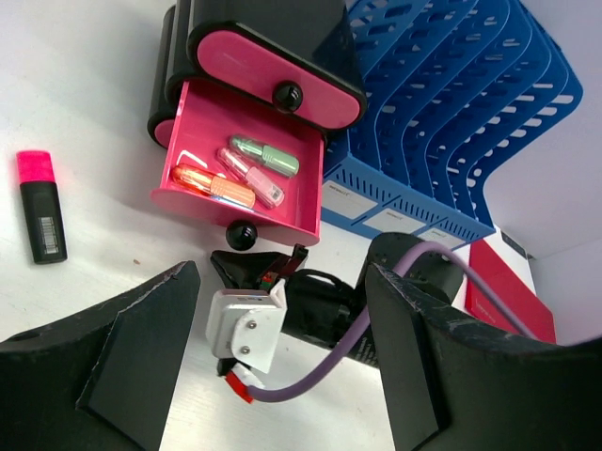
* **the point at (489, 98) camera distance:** 0.510 m
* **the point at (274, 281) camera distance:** 0.291 m
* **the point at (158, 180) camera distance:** 0.411 m
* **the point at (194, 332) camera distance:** 0.363 m
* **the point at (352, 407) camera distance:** 0.434 m
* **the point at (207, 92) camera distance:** 0.394 m
